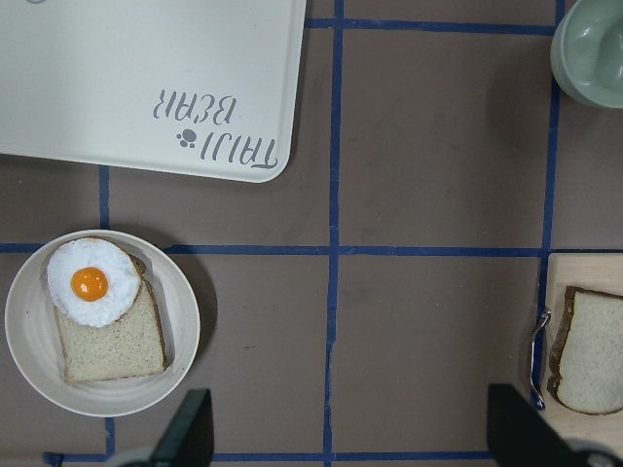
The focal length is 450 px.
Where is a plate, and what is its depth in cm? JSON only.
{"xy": [33, 338], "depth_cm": 48.1}
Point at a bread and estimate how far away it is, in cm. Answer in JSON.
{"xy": [585, 381], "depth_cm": 49.4}
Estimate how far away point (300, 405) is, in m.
0.512
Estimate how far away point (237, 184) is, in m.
0.484
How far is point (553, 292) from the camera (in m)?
0.500
